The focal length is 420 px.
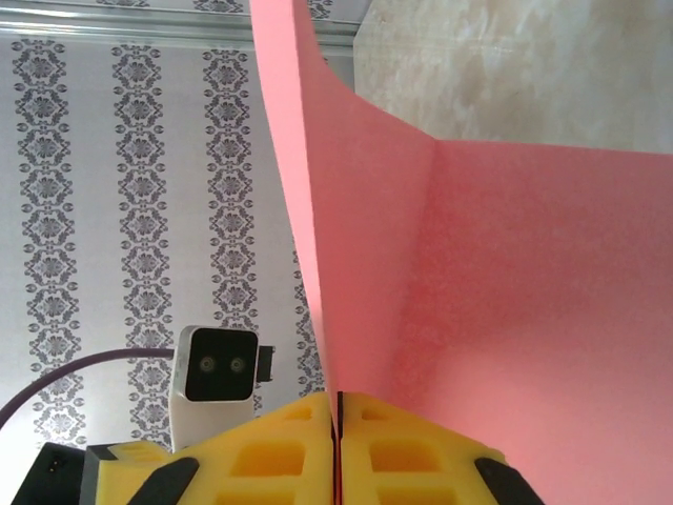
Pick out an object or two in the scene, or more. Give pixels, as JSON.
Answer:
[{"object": "paper", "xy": [505, 296]}]

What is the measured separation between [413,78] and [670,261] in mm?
322

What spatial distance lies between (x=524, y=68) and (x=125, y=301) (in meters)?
0.62

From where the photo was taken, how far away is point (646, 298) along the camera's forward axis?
16.6 cm

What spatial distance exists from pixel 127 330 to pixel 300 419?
65.1cm

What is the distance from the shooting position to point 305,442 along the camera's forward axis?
69 millimetres

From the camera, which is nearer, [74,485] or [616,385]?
[616,385]

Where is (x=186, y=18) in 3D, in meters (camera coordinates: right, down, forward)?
(-0.223, -0.354, 0.608)

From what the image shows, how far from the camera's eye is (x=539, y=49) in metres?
0.23

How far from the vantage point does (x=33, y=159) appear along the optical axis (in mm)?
611

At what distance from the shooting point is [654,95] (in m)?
0.17

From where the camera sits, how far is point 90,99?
2.054ft

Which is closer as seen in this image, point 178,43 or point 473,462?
point 473,462

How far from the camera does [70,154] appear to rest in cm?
62.1

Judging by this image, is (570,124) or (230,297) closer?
(570,124)

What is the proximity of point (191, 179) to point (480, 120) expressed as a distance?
19.25 inches

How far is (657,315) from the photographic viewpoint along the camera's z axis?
0.16m

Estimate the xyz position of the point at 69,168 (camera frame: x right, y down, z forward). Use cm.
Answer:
(-40.5, -13.4, 62.2)
